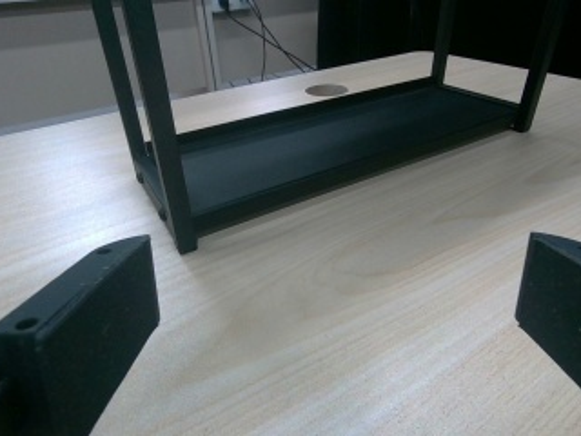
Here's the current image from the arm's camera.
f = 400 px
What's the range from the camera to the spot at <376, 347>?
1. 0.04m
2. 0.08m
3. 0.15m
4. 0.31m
3. 0.15m

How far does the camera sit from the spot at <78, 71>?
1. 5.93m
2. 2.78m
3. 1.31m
3. 1.31m

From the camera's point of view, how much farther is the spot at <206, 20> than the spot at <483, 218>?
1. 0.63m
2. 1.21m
2. 1.21m

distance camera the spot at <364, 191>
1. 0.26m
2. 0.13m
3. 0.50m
1. 0.26m

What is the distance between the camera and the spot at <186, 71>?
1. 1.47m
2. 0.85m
1. 1.47m

